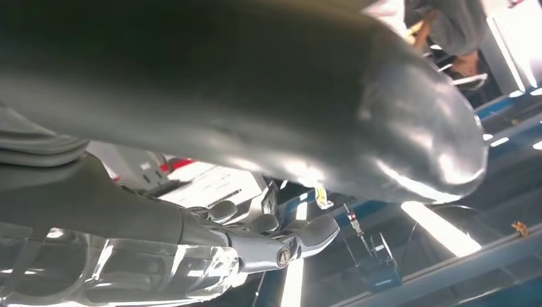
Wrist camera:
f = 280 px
Question: How much distance lies between point (x=183, y=187) and point (x=131, y=183), point to point? Answer in centimeters. Don't use digits.
Answer: Twenty-seven centimetres.

Question: Give the depth of point (x=183, y=187) relative to the camera. Answer in centimeters. Don't use digits.
Answer: One hundred fifty centimetres.

Question: i need the depth for point (x=131, y=183)
Answer in centimeters. Don't use digits.
Answer: One hundred thirty-one centimetres.

